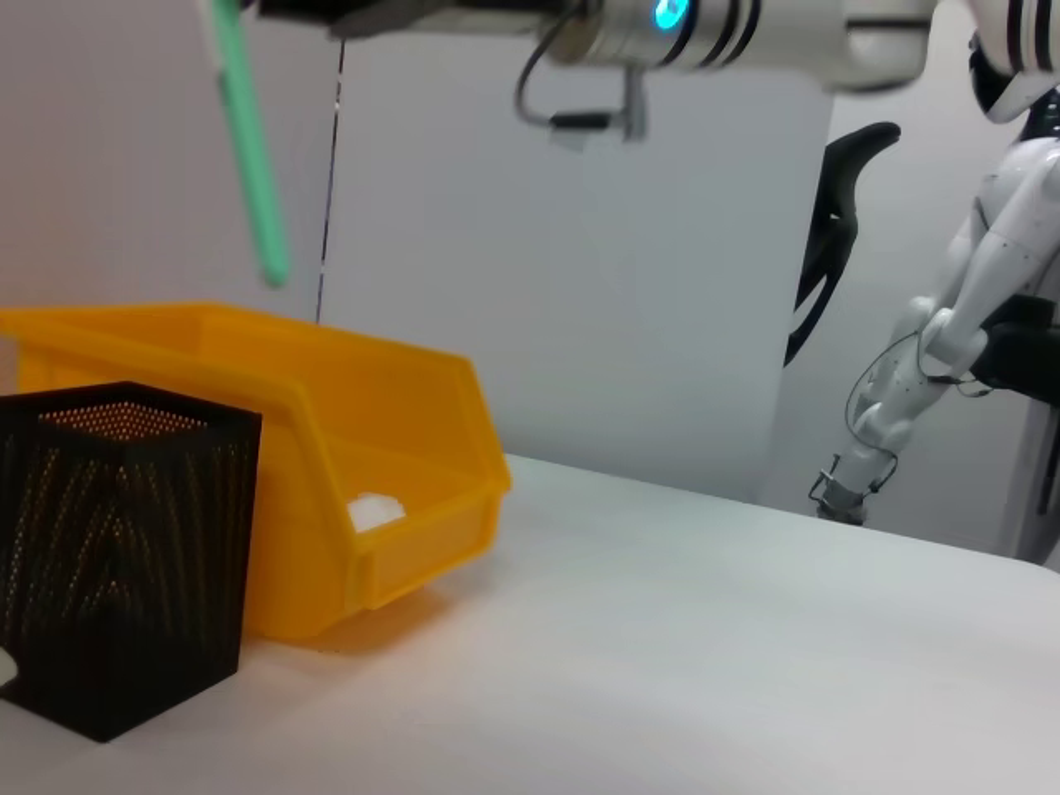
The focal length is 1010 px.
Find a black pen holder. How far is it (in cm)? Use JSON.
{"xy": [118, 570], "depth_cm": 34.5}
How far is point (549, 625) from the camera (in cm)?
50.0
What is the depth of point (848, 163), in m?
1.88
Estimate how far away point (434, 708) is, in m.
0.41
